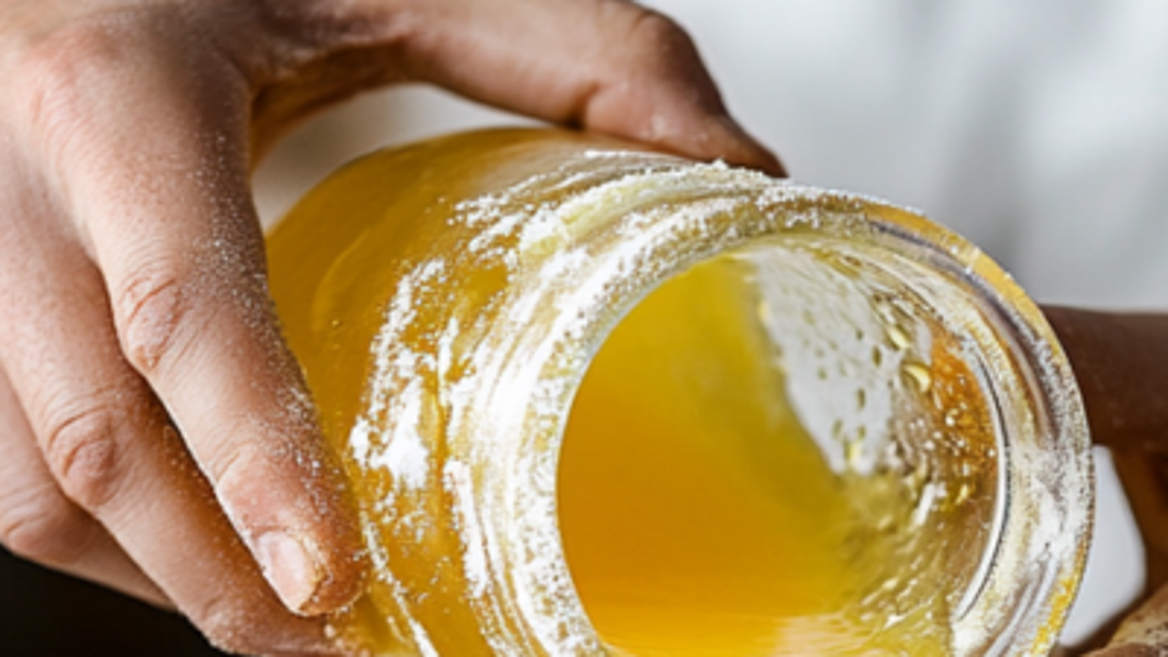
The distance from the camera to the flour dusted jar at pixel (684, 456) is 74 cm.
